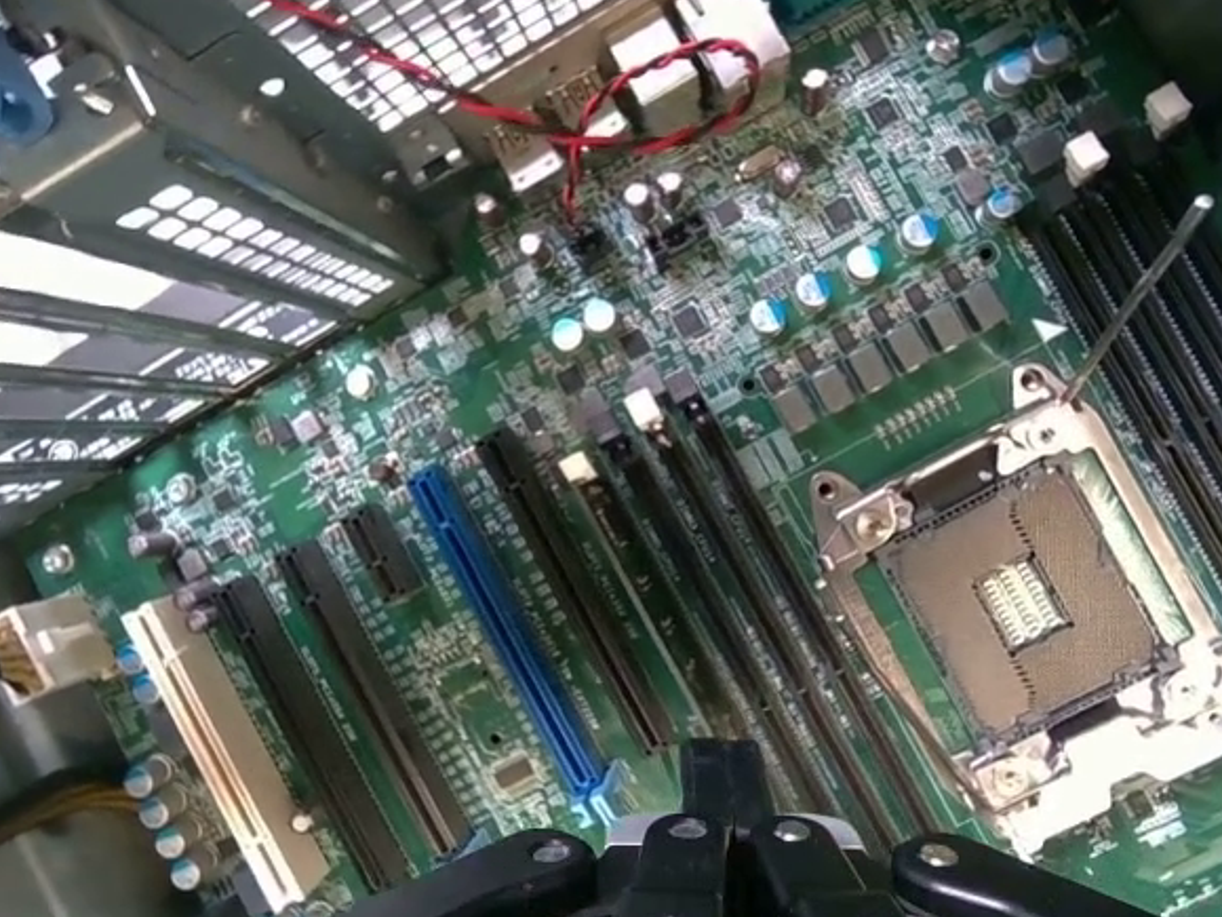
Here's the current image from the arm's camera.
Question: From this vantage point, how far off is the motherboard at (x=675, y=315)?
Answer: About 21.2 cm

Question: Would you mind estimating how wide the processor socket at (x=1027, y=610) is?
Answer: About 7.9 cm

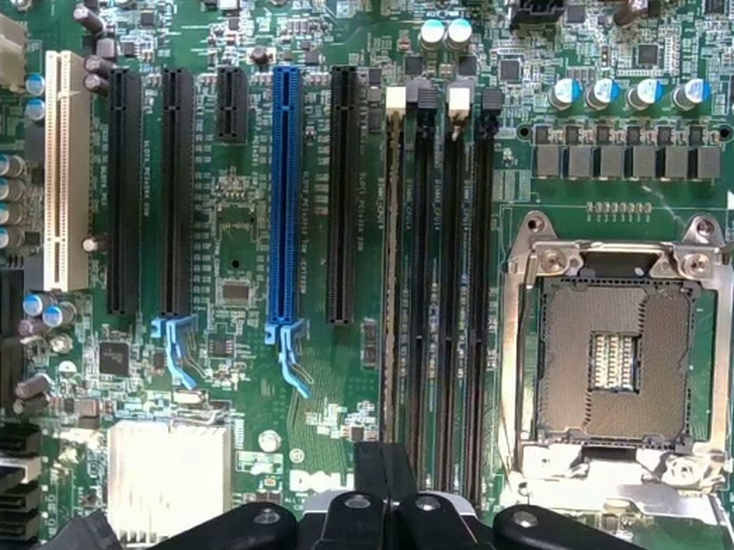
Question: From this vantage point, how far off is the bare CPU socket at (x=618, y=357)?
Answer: About 19.2 cm

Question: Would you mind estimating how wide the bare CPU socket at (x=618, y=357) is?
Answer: About 4.9 cm

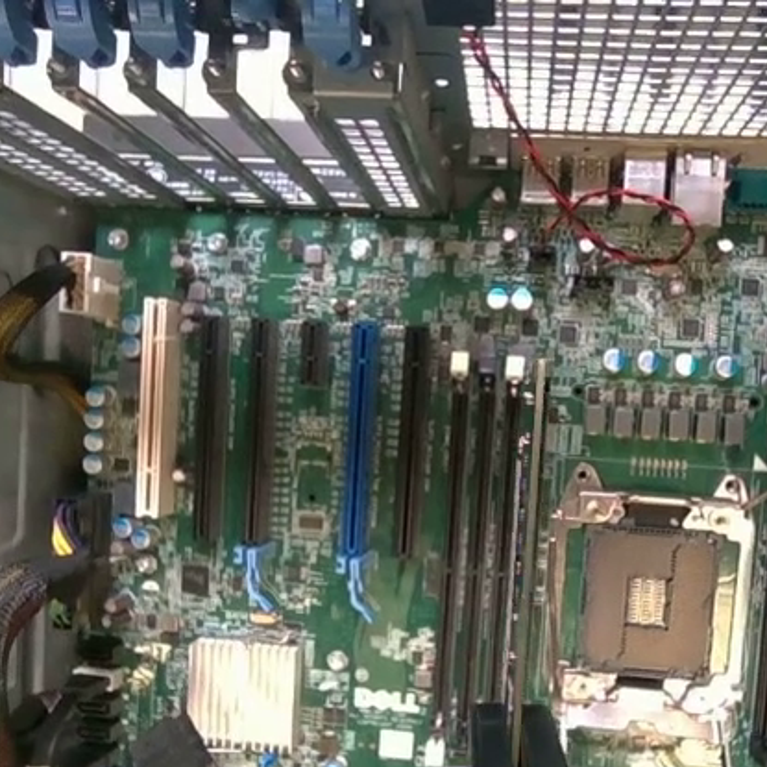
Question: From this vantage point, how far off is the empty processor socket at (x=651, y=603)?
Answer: About 28.3 cm

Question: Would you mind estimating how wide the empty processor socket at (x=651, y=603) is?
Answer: About 5.0 cm

